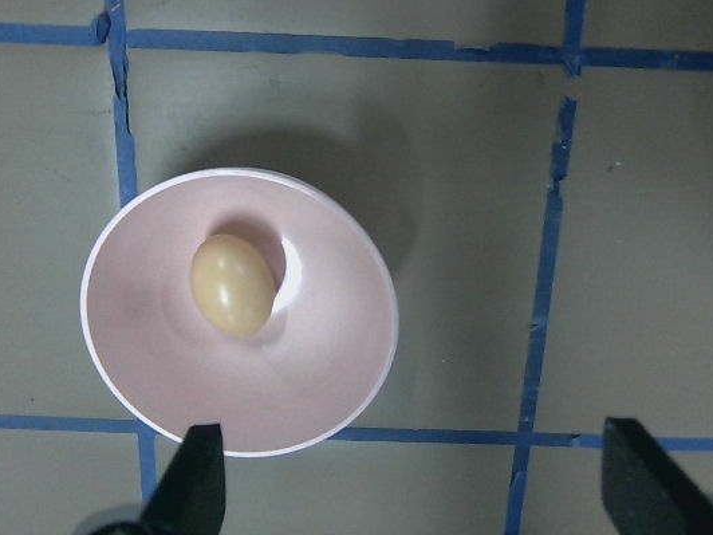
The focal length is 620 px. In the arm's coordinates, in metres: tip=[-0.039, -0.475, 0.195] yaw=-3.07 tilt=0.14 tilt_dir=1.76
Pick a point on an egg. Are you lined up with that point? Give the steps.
Egg: at (232, 286)
Where the gripper would land: (383, 272)
Error right in the image ≈ -0.076 m
Error up in the image ≈ -0.018 m
Image right, in the arm's axes = (cos(yaw), sin(yaw)) = (cos(-3.07), sin(-3.07)) = (-0.997, -0.072)
Image up, in the arm's axes = (-sin(yaw), cos(yaw)) = (0.072, -0.997)
Move = error right × image right + error up × image up = -0.076 × (-0.997, -0.072) + (-0.018) × (0.072, -0.997) = (0.074, 0.023) m
Goal = tip + move = (-0.039, -0.475) + (0.074, 0.023) = (0.035, -0.452) m
Distance to move = √(0.074² + 0.023²) = 0.077 m
Lined up (within 0.02 m)? 0.077 ≥ 0.02, so no
